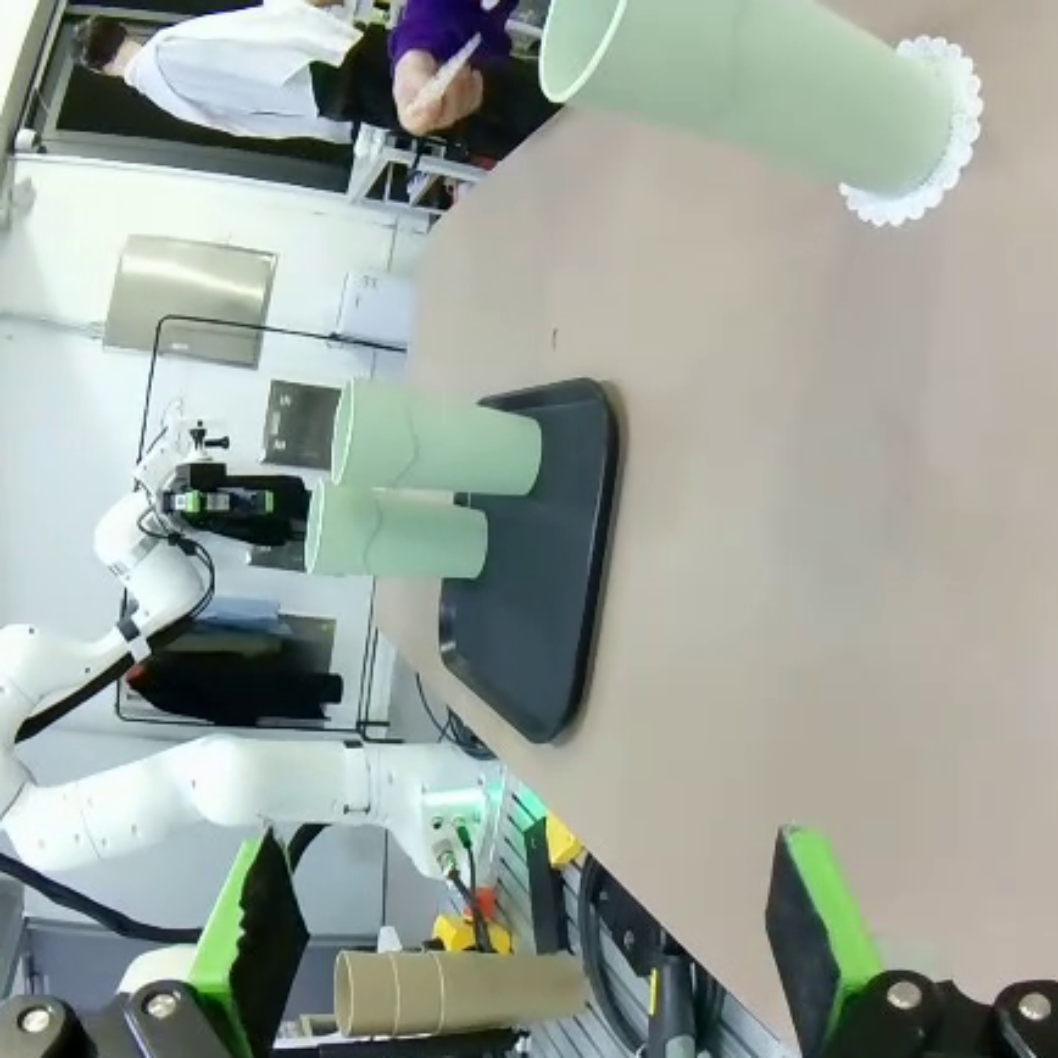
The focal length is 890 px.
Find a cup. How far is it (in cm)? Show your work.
Position in the image: (366, 535)
Edges: (307, 525), (483, 553)
Span in the image = √((483 − 307)² + (553 − 525)²) = 178 px
Actual span ≈ 16.2 cm
Distance from the camera = focal length × actual span / span in the image = 890 × 16.2 / 178 = 81.0 cm
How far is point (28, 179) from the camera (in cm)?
366.8
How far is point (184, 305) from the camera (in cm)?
396.5
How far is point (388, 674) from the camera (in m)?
4.53
